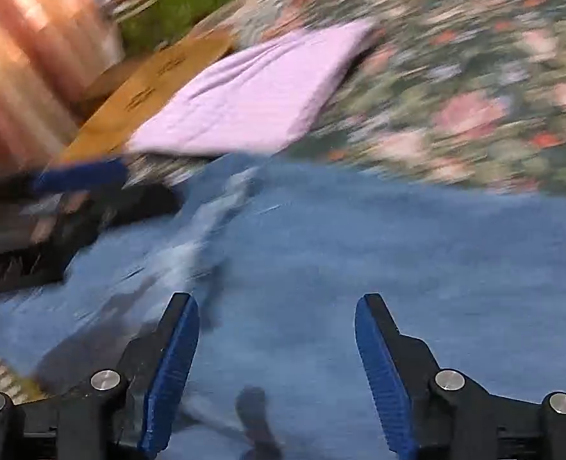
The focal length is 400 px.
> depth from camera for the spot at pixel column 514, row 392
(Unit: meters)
~0.136 meters
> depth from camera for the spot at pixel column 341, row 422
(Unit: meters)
~0.153 meters
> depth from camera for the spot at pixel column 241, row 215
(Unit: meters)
~0.235 meters
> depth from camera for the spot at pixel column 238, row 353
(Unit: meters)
~0.190 meters
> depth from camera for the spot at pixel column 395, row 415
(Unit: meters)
~0.077 meters
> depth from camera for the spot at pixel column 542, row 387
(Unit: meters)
~0.132 meters
